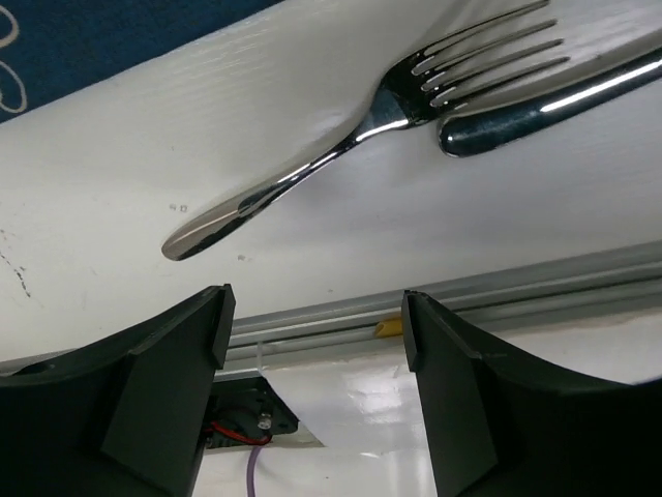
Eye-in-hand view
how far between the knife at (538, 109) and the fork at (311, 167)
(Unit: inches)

In the real scene, the knife at (538, 109) and the fork at (311, 167) are separated by 3.5 in, point to point.

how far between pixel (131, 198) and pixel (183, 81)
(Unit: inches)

In the real scene, pixel (131, 198) and pixel (183, 81) are separated by 2.7 in, point to point.

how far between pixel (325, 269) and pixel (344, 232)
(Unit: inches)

In the real scene, pixel (325, 269) and pixel (344, 232) are separated by 1.1 in, point to point.

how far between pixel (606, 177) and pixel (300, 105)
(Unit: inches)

In the real scene, pixel (606, 177) and pixel (300, 105) are separated by 5.1 in, point to point.

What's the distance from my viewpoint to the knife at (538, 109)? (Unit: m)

The distance from the camera to the knife at (538, 109) is 0.148 m.

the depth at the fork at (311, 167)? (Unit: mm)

From the lens, the fork at (311, 167) is about 172 mm away.

